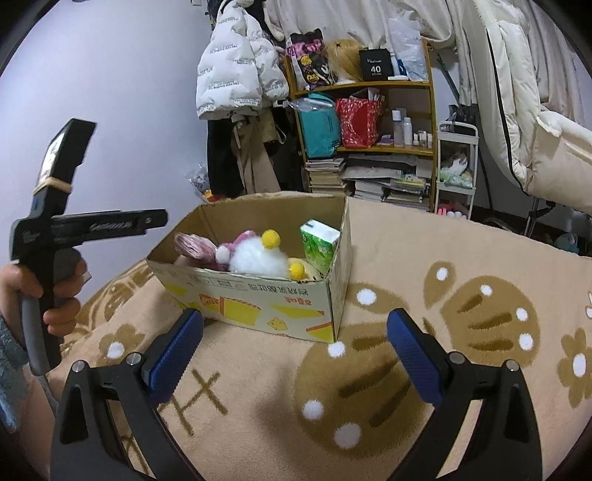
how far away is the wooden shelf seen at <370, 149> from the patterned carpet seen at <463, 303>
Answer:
92.7 cm
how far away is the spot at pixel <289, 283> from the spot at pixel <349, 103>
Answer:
102.4 cm
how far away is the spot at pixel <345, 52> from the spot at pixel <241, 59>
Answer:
47.7 cm
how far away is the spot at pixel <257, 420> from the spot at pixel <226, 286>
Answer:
14.6 cm
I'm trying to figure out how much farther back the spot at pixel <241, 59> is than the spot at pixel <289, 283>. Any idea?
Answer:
54.7 cm
